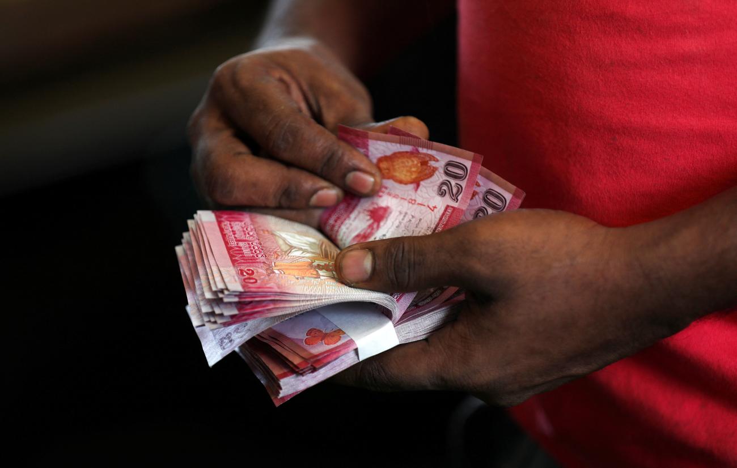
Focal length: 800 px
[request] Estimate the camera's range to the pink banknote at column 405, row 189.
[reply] 39.8 centimetres.
